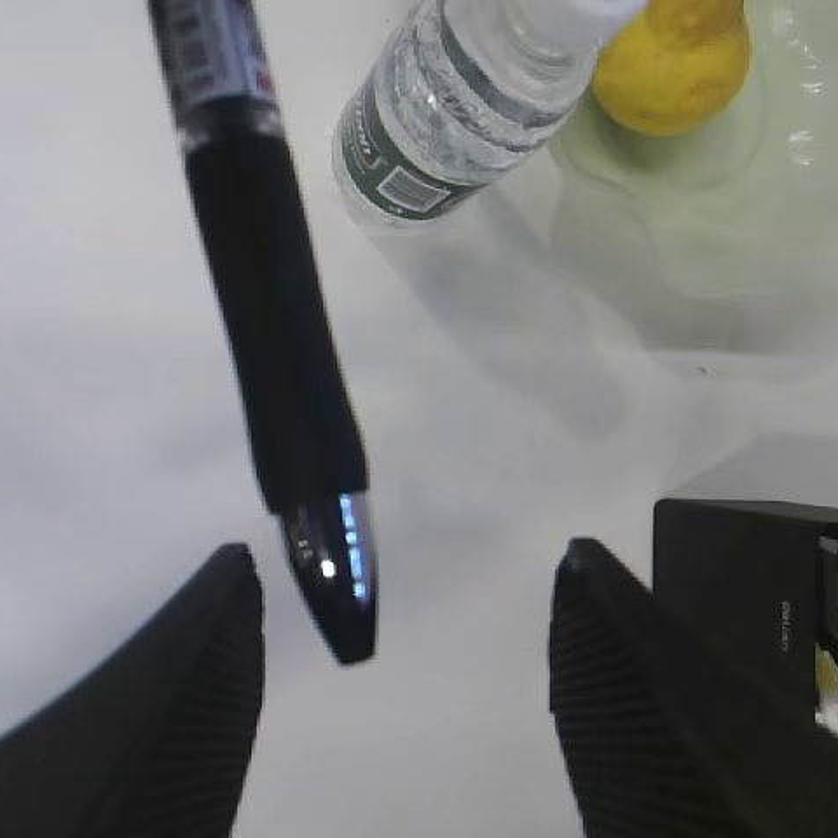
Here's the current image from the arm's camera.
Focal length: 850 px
the pen holder located at [810, 585] vertical offset from gripper line, gripper frame (millimeters; use signs: + is down) = 115
the pen holder located at [810, 585] lateral position vs fingertips (millimeters; positive means right) = 144
fingertips to the pen holder located at [810, 585] along approach axis (millimeters) = 142
